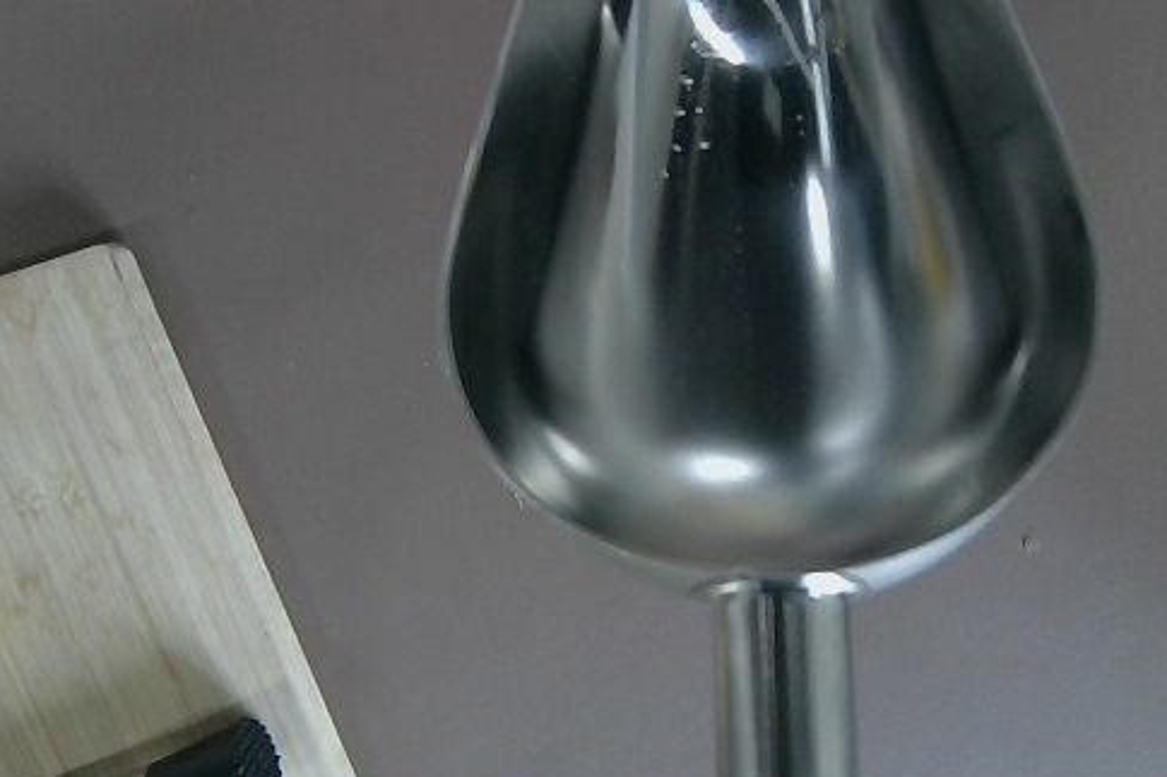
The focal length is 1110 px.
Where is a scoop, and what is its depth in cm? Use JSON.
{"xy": [773, 253], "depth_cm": 13.1}
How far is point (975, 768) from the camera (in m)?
0.442
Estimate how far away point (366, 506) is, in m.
0.397
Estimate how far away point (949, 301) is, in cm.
13.2
